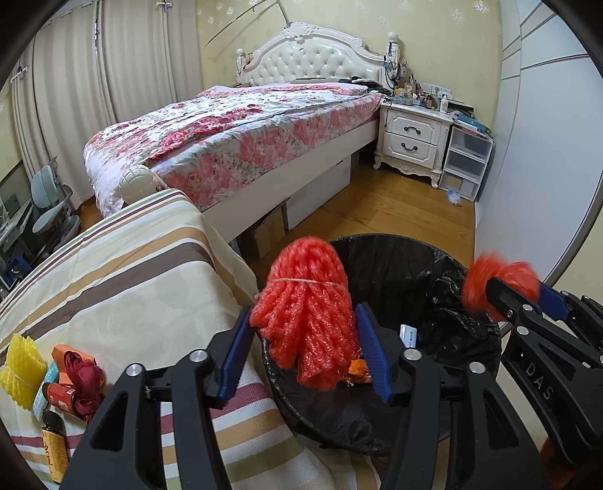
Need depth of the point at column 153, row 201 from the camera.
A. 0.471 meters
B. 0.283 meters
B.

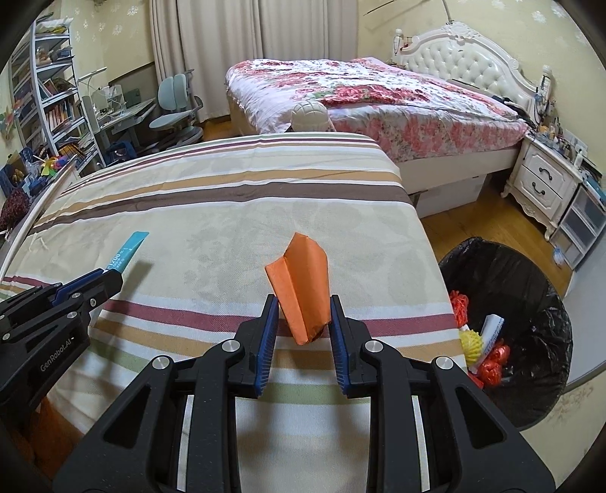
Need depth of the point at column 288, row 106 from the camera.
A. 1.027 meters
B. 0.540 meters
B.

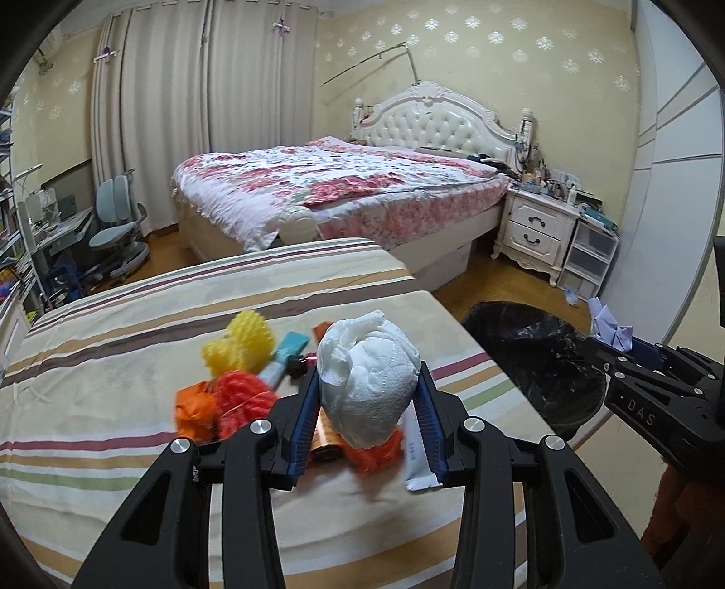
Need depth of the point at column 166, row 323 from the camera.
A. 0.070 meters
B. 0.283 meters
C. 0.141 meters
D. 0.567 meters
B.

